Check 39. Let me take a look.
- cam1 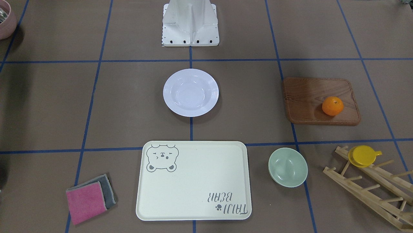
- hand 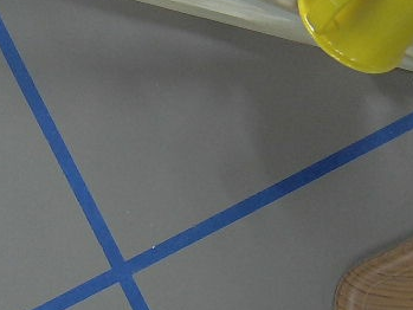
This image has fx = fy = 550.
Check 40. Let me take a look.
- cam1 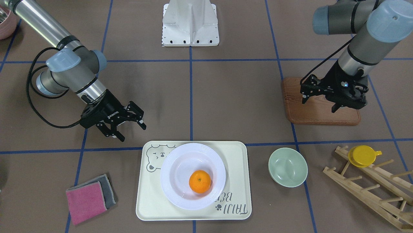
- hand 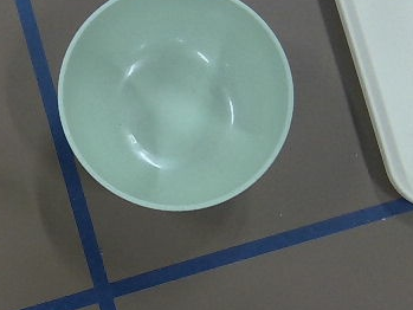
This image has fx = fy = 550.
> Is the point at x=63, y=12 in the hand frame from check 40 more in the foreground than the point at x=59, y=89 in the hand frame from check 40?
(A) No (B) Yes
A
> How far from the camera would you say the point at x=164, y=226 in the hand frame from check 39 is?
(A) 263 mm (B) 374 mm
B
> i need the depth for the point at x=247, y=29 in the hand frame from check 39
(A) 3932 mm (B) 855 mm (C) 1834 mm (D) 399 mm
D
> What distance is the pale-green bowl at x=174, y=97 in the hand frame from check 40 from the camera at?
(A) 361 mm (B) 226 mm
A
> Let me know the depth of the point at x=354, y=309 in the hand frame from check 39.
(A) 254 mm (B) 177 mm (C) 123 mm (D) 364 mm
D
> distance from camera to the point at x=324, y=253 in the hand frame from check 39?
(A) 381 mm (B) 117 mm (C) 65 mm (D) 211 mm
A
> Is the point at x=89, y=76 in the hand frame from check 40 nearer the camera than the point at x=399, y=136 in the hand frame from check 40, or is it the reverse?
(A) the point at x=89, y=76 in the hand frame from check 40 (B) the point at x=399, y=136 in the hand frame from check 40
A
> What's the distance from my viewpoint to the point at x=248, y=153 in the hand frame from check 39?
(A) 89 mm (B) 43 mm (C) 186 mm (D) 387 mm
D
